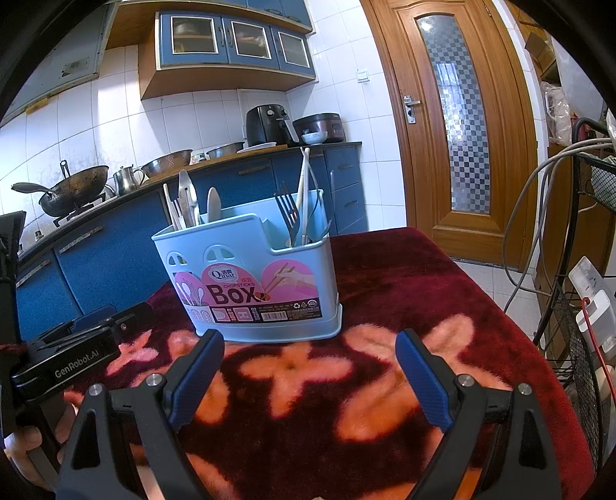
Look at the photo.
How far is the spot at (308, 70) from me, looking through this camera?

47.2 inches.

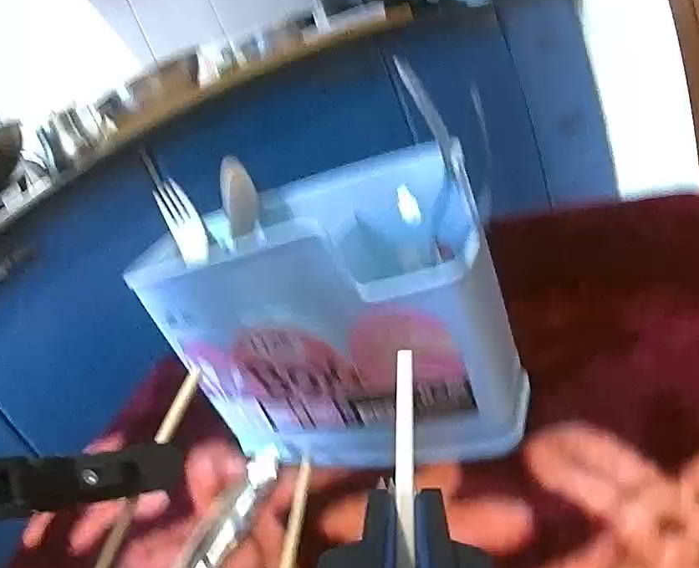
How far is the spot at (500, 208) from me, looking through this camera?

45.3 inches.

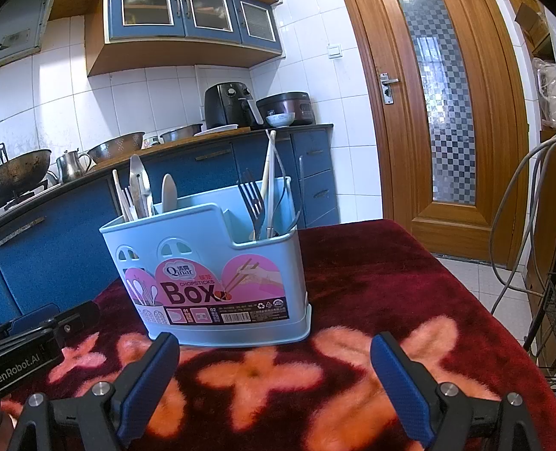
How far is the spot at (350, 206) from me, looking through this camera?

63.3 inches.

